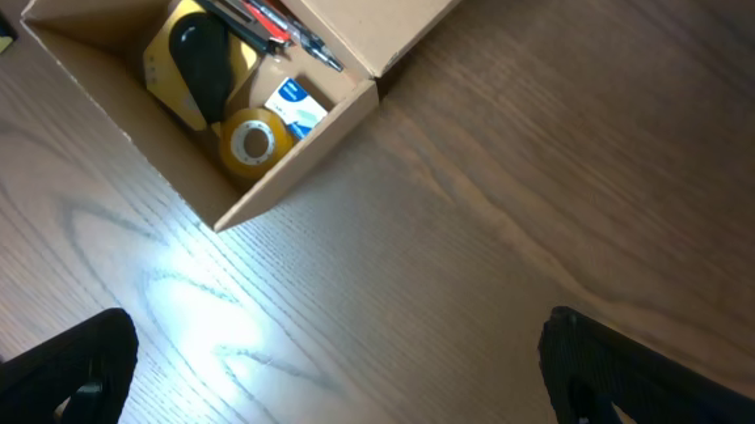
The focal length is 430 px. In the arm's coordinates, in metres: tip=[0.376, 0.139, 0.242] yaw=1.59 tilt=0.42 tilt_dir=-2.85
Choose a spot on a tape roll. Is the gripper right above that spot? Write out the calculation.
Tape roll: at (253, 139)
Going straight down, the gripper lands at: (369, 223)
Error right in the image ≈ -0.093 m
Error up in the image ≈ 0.066 m
Image right, in the arm's axes = (cos(yaw), sin(yaw)) = (cos(1.59), sin(1.59)) = (-0.019, 1.000)
Image up, in the arm's axes = (-sin(yaw), cos(yaw)) = (-1.000, -0.019)
Move = error right × image right + error up × image up = -0.093 × (-0.019, 1.000) + 0.066 × (-1.000, -0.019) = (-0.064, -0.094) m
New position = tip + move = (0.376, 0.139) + (-0.064, -0.094) = (0.312, 0.045) m
Distance to move = √((-0.064)² + (-0.094)²) = 0.114 m
Lined up (within 0.02 m)? 0.114 ≥ 0.02, so no
